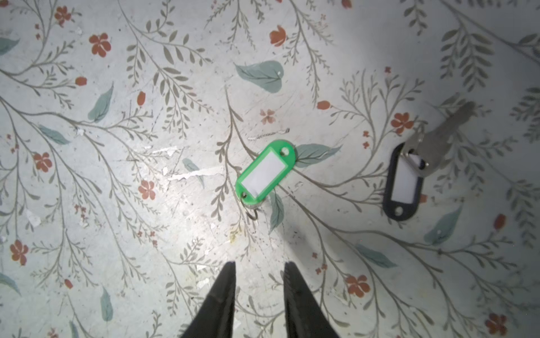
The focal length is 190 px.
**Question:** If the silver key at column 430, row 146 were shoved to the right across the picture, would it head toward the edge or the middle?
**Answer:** the edge

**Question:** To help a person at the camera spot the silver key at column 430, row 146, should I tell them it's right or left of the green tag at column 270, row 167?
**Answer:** right

